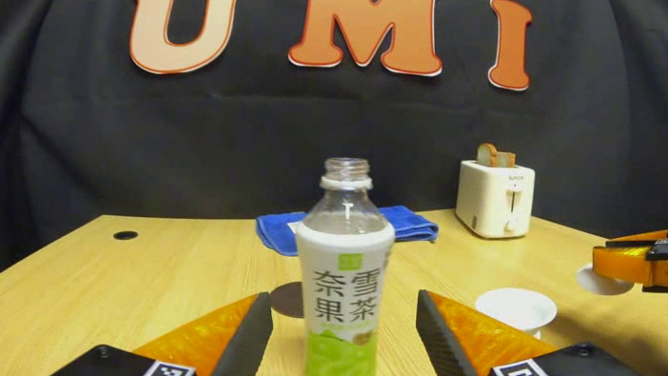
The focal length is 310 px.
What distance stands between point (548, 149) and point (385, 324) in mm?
715

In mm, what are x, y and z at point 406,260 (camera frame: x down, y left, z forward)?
(133, -115, 461)

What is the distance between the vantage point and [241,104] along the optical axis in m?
0.59

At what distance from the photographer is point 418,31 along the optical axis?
22.61 inches

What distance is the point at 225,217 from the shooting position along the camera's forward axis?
655 millimetres

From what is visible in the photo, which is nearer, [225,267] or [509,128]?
[225,267]

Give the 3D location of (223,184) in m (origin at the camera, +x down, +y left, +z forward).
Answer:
(-0.006, 0.244, 0.634)

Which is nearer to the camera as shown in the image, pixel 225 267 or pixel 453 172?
pixel 225 267

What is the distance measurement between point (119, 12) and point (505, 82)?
101.3cm

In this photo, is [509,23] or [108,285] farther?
[509,23]

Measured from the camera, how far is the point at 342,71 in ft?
1.93

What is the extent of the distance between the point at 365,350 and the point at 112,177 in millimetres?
725

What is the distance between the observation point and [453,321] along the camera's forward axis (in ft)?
0.36

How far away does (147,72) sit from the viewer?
21.54 inches

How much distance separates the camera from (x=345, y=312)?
158 millimetres

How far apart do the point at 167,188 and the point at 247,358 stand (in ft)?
2.07

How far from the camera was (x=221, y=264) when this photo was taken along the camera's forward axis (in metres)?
0.43

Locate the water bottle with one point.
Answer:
(343, 285)
